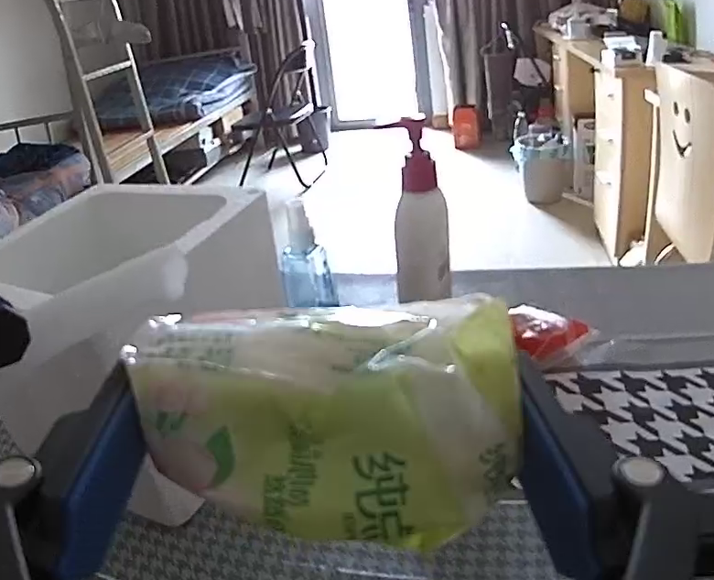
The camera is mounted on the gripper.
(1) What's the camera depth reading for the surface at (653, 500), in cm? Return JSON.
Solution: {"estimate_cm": 7.2}
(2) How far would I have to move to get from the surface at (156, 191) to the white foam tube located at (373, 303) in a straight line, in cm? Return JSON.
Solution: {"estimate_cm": null}
